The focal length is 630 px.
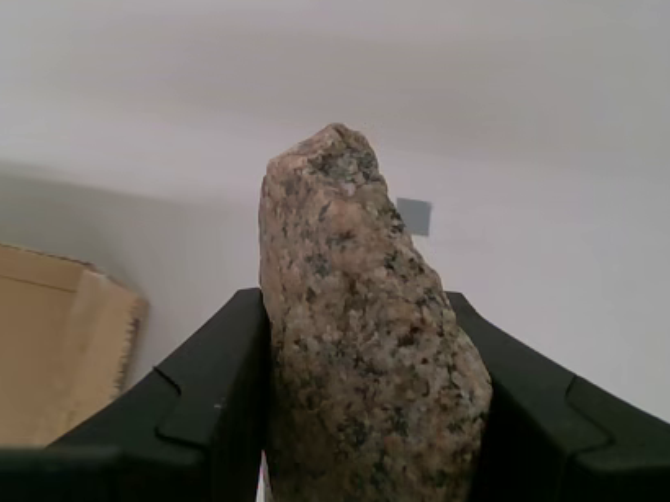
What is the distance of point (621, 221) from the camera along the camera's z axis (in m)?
0.460

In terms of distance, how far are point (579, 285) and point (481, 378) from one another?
1.309 feet

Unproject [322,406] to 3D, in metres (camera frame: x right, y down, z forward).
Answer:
(-0.002, 0.020, 0.083)

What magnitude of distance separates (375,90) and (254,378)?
0.423 m

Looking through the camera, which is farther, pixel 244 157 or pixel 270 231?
pixel 244 157

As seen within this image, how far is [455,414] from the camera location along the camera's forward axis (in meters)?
0.075

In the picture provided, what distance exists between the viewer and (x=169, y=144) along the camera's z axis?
0.461 m

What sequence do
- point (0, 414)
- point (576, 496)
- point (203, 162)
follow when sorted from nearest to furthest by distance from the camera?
1. point (576, 496)
2. point (0, 414)
3. point (203, 162)

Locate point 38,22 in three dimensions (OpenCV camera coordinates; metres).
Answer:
(-0.240, -0.185, 0.487)

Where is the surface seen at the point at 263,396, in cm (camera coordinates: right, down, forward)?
(-1.0, 2.0, 9.1)

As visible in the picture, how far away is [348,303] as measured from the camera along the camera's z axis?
0.080 m

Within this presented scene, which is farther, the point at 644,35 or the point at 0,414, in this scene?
the point at 644,35

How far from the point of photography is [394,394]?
7.6cm

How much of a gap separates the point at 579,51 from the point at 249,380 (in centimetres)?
49.2

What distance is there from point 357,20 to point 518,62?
0.129 m

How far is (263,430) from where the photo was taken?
0.299 ft

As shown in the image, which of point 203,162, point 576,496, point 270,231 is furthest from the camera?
point 203,162

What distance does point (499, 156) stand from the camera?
1.537 ft

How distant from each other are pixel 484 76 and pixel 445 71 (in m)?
0.030

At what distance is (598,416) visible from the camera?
0.223 feet

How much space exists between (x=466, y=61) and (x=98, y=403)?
1.197 feet

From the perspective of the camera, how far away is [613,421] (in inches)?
2.63
